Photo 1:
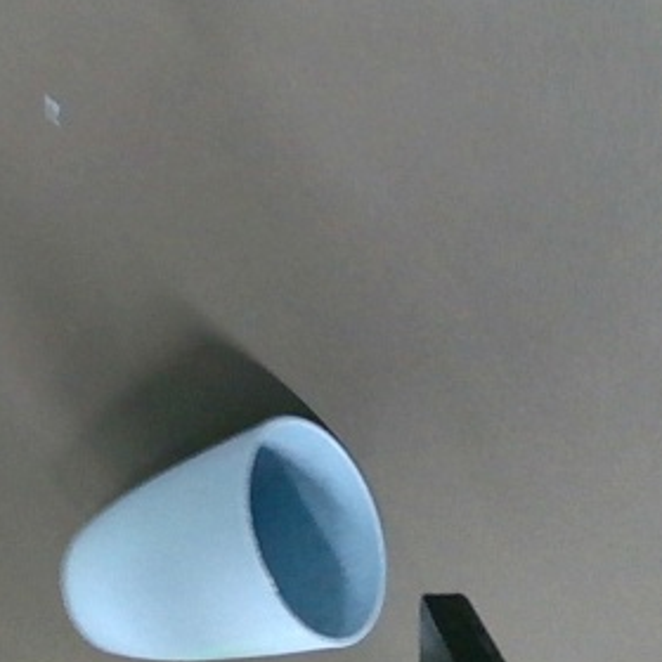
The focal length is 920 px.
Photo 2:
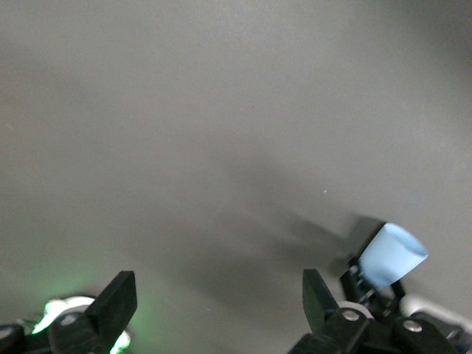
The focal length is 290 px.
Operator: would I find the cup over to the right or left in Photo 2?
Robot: right
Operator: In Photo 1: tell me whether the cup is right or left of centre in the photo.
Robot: left
